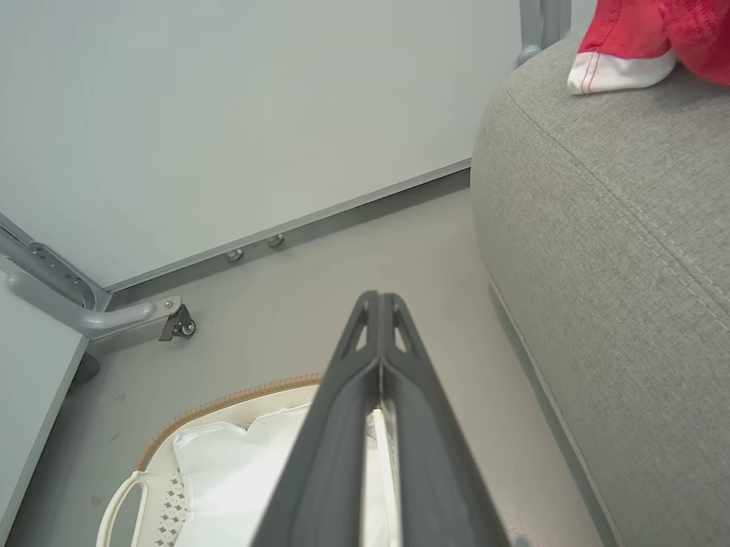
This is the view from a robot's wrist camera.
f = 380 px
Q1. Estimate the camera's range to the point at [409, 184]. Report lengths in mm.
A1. It's about 724 millimetres away.

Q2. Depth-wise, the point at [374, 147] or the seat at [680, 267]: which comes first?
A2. Should be the seat at [680, 267].

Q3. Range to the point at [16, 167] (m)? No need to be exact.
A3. Its depth is about 0.60 metres.

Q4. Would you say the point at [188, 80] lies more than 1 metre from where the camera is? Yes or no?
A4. no

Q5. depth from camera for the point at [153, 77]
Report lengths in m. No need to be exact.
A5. Approximately 0.54 metres.

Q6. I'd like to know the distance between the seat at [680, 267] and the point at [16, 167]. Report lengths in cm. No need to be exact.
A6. I'd say 87 centimetres.

